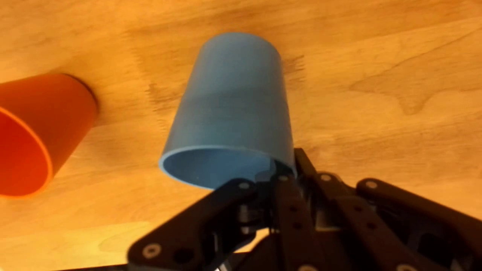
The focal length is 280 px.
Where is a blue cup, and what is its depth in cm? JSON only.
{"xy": [233, 101], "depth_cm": 13.6}
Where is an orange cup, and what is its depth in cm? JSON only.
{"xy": [62, 109], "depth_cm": 20.2}
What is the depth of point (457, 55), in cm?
21.0
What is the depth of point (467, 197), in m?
0.28
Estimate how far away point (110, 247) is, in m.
0.35
